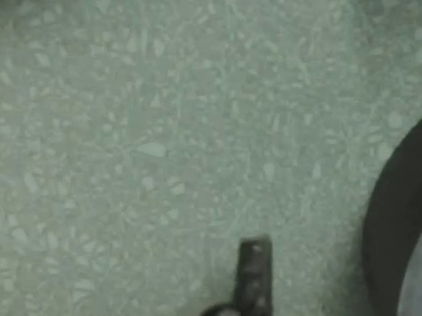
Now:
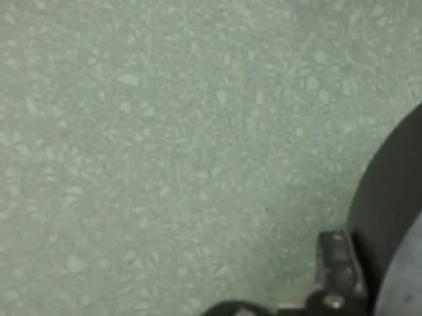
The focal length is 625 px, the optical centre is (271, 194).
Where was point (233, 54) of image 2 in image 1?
[284, 118]
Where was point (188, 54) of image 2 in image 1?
[228, 119]
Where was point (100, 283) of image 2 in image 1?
out of view
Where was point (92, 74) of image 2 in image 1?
[107, 144]
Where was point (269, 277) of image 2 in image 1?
out of view
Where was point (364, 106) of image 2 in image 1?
out of view
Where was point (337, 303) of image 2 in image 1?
on the gripper
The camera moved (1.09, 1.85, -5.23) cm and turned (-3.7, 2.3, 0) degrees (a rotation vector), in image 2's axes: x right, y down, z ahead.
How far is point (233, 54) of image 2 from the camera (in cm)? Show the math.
In image 1: (284, 118)
Lens distortion: small
Without the rotation = (284, 118) rotated by (3.7, -2.3, 0) degrees = (259, 77)
Disparity in x = 259 - 233 = 26 px
Pixels from centre = 259 - 271 = -12 px
Depth = (focal length × move right - pixels from centre × move ahead) / disparity = (625 × 1.09 - (-12) × (-5.23)) / 26 = (681.25 - 62.76) / 26 = 618.49 / 26 = 23.8 cm
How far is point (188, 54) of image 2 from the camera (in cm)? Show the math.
In image 1: (228, 119)
Lens distortion: small
Without the rotation = (228, 119) rotated by (3.7, -2.3, 0) degrees = (202, 77)
Disparity in y = 77 - 54 = 23 px
Pixels from centre = 77 - 194 = -117 px
Depth = (focal length × move down - pixels from centre × move ahead) / disparity = (625 × 1.85 - (-117) × (-5.23)) / 23 = (1156.25 - 611.91) / 23 = 544.34 / 23 = 23.7 cm
